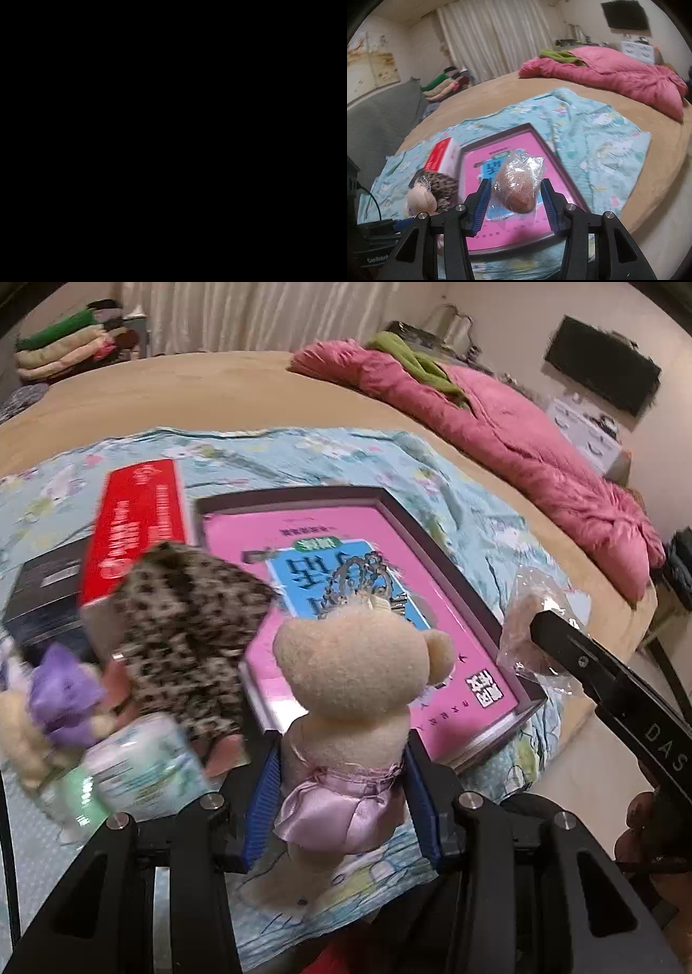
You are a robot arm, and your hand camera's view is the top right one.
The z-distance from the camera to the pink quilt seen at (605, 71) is 46.8cm.
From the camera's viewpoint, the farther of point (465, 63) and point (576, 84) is point (465, 63).
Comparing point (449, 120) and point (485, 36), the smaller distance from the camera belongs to point (449, 120).
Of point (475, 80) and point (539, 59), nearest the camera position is point (539, 59).
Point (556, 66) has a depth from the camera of 77.7cm.
